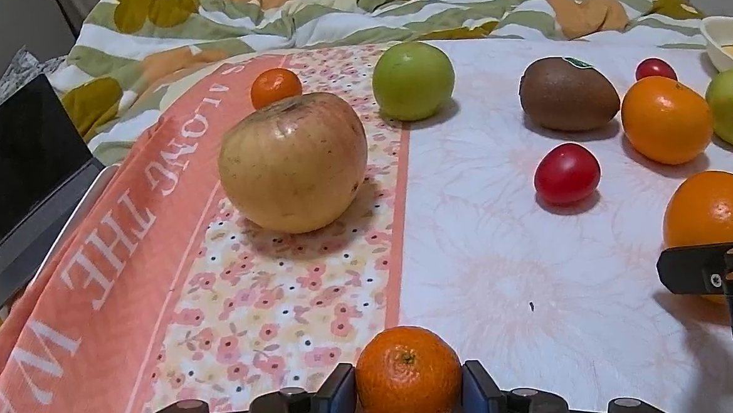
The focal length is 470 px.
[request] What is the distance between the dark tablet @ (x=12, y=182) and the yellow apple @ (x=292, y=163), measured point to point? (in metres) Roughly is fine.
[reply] 0.77
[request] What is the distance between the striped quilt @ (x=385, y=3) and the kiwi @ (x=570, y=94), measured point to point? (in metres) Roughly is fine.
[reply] 0.94
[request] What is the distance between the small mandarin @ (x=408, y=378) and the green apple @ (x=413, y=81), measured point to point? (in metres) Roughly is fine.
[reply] 0.19
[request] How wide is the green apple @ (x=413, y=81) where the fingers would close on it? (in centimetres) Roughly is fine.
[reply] 5
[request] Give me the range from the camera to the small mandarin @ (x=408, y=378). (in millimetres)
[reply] 138
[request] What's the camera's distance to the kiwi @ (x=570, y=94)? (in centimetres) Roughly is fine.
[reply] 25
